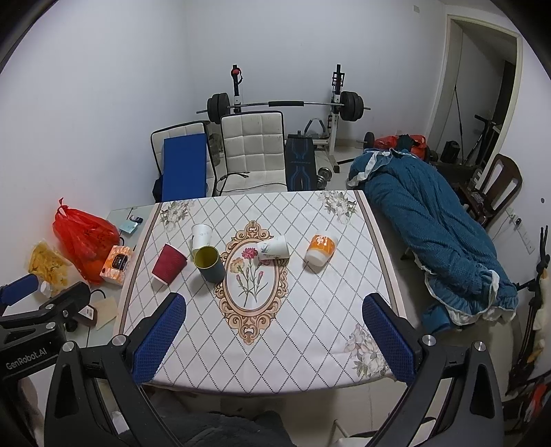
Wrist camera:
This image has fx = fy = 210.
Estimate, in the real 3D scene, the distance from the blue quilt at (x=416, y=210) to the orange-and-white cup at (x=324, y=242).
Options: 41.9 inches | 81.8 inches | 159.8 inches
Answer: 41.9 inches
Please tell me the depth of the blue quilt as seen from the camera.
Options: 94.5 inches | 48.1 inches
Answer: 48.1 inches
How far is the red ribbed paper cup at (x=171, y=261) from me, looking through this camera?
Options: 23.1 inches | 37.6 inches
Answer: 23.1 inches
